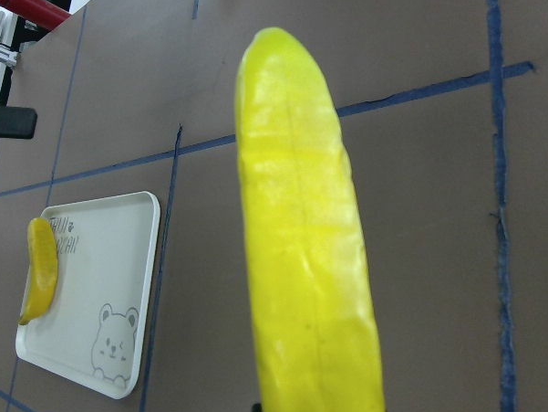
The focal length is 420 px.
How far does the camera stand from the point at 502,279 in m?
0.291

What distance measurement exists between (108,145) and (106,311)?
276mm

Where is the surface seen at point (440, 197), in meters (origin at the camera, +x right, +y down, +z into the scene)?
(0.131, -0.006, 0.330)

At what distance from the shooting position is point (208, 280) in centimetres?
48.6

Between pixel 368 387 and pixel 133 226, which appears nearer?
pixel 368 387

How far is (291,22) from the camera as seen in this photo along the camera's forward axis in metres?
0.482

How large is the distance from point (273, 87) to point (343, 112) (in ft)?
0.939

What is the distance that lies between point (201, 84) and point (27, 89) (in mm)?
720

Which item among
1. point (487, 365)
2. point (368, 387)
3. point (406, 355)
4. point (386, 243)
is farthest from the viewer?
point (386, 243)

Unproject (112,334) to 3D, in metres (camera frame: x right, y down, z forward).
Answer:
(-0.221, 0.177, 0.584)

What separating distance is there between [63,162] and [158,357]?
1.588ft

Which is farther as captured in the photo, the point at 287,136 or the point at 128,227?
the point at 128,227

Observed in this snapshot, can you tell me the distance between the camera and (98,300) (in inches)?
24.73

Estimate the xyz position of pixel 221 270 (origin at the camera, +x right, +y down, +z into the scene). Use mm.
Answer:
(-59, 73, 475)

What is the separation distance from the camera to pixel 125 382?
0.544 metres

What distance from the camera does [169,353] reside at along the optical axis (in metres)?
0.503

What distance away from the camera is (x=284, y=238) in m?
0.121

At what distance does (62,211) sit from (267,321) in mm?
755

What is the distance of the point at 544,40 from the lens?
0.993ft

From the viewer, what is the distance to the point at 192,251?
1.687 feet

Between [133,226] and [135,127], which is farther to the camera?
[135,127]

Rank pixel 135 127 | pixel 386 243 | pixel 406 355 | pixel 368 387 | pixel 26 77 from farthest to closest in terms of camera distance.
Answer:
pixel 26 77 > pixel 135 127 > pixel 386 243 > pixel 406 355 > pixel 368 387

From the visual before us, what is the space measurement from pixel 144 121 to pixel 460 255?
0.507 meters
